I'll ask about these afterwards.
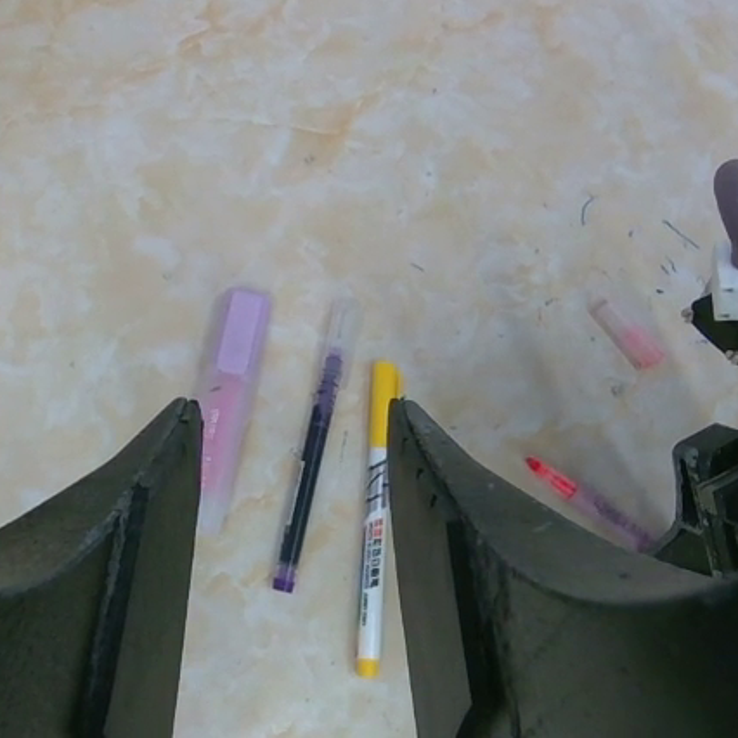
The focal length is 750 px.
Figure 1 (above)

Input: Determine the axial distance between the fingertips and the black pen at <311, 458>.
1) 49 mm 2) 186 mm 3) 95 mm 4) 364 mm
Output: 3
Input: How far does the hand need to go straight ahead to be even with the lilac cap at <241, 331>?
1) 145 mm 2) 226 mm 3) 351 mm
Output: 1
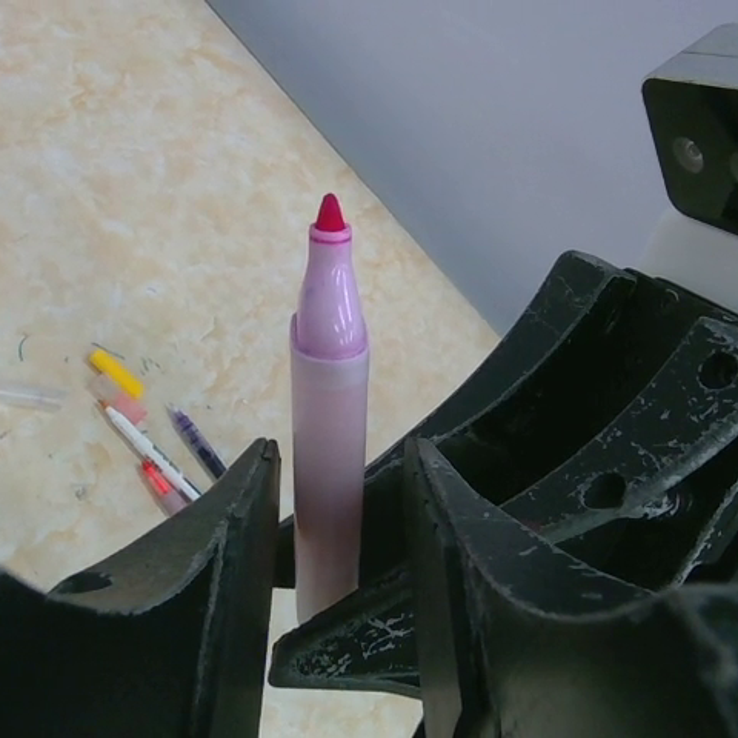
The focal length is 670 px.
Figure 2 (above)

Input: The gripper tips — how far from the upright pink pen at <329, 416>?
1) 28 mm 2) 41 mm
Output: 1
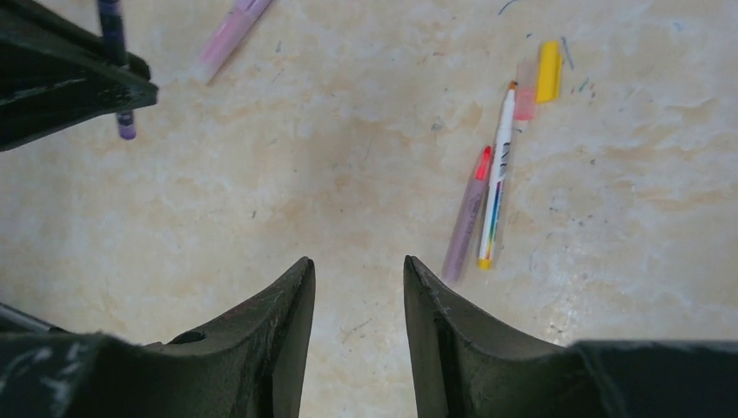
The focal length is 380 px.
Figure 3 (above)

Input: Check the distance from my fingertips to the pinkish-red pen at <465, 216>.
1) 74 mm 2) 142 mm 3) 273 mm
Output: 2
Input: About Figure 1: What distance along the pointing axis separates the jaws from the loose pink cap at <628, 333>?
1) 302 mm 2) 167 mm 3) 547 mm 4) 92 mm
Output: 2
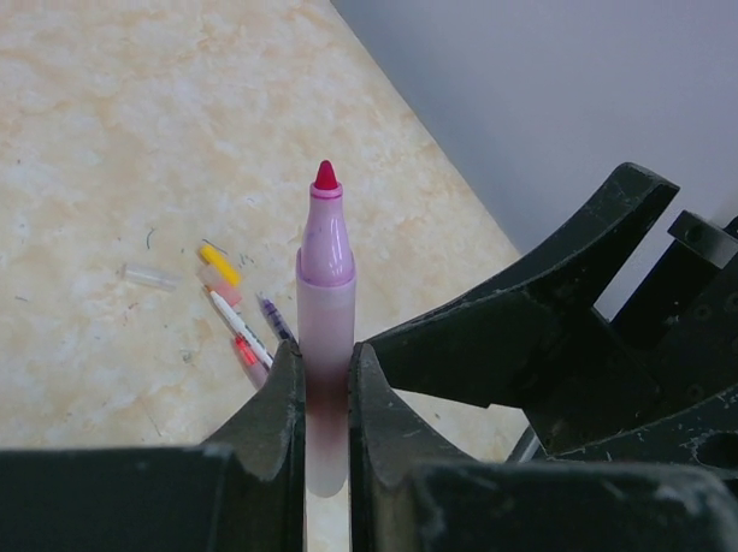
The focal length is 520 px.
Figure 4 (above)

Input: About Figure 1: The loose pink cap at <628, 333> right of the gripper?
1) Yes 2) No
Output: 1
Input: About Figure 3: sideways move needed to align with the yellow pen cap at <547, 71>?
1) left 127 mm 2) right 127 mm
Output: 2
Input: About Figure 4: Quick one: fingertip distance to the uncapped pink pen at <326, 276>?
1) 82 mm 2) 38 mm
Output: 2
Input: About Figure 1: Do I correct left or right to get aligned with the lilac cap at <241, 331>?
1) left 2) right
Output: 1
